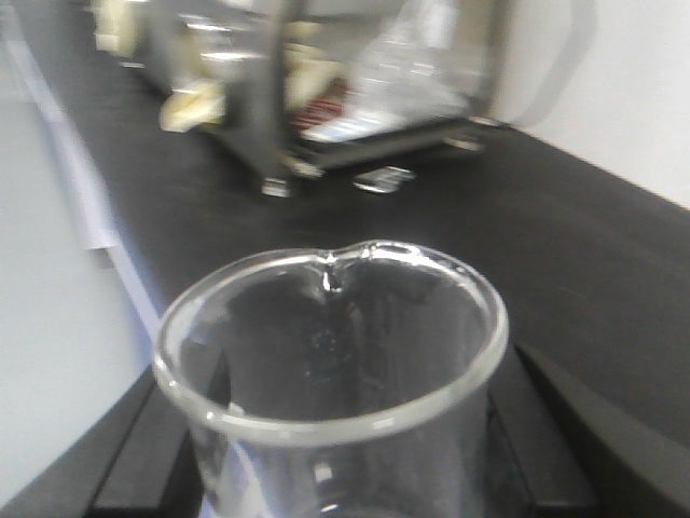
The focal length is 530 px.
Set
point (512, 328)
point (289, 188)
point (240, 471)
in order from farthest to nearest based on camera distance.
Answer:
point (289, 188) > point (512, 328) > point (240, 471)

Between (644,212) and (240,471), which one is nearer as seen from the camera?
(240,471)

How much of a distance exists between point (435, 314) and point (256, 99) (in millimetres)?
592

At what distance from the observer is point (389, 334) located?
0.124 metres

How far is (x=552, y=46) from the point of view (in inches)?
36.31

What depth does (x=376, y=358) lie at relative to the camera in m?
0.125

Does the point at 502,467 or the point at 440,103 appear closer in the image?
the point at 502,467

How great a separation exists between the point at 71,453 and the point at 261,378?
4.2 cm

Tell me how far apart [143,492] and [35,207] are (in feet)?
7.541

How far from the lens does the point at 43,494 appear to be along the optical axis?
0.069m

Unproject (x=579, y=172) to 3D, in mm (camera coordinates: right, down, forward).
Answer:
(371, -108, 847)

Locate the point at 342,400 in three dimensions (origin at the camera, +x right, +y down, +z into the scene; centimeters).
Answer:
(-0.1, 3.8, 12.5)

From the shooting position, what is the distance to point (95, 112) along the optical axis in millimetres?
929

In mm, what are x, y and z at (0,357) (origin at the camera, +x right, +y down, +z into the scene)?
(-914, 312, 1427)

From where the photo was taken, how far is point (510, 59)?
3.181 ft

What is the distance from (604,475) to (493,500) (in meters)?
0.022

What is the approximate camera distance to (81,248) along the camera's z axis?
6.061ft

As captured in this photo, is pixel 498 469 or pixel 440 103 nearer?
pixel 498 469

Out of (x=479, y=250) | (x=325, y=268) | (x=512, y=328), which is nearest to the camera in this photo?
(x=325, y=268)

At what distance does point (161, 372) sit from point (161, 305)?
0.468 m

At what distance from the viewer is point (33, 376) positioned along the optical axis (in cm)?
138.1

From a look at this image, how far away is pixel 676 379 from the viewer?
1.608ft

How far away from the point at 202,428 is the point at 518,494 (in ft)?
0.155
